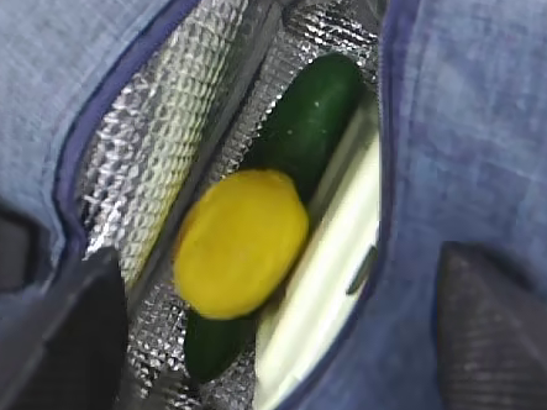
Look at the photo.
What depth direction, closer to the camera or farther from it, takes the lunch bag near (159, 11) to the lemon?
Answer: farther
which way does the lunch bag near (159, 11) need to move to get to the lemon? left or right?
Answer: right
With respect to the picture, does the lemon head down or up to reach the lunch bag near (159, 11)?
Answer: up
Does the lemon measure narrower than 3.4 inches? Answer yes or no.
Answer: yes
